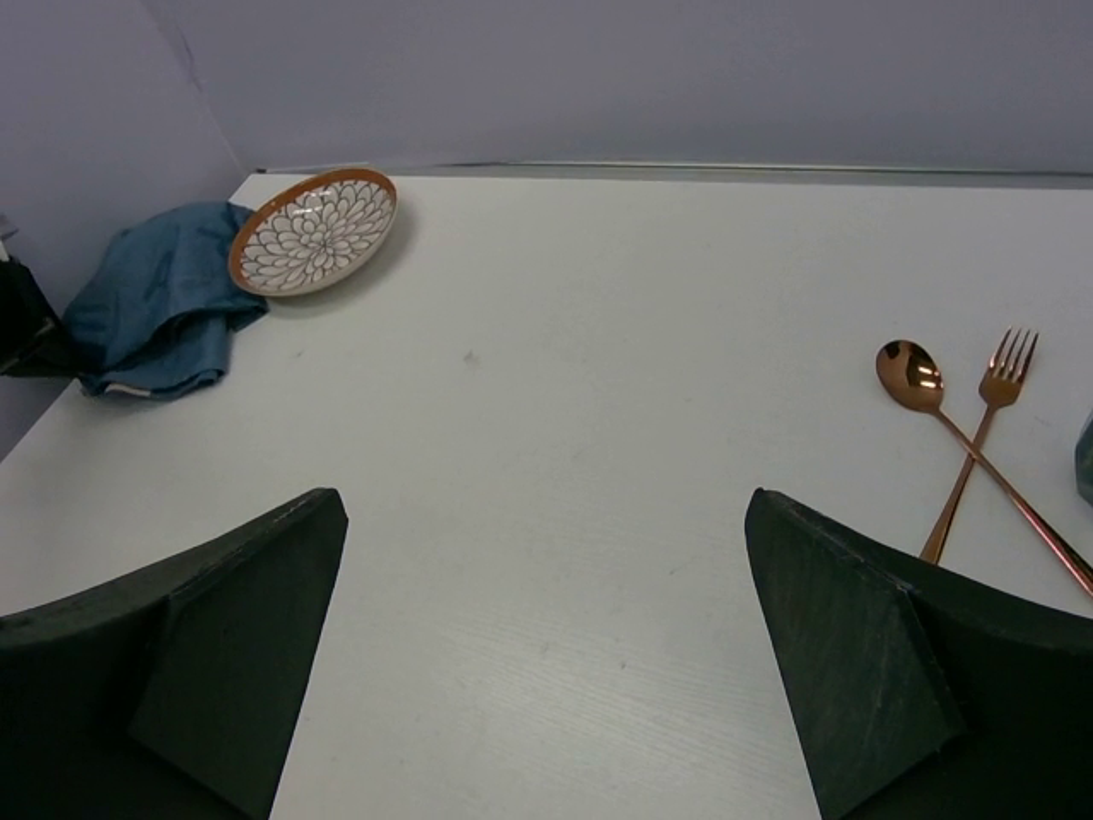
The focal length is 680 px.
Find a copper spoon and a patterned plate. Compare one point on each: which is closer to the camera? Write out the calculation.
Copper spoon: at (909, 374), depth ≈ 46.7 cm
Patterned plate: at (320, 229), depth ≈ 78.9 cm
Compare the depths: 46.7 < 78.9
Answer: copper spoon
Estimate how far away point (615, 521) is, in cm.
47.7
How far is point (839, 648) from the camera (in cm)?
10.0
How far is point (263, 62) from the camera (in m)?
0.809
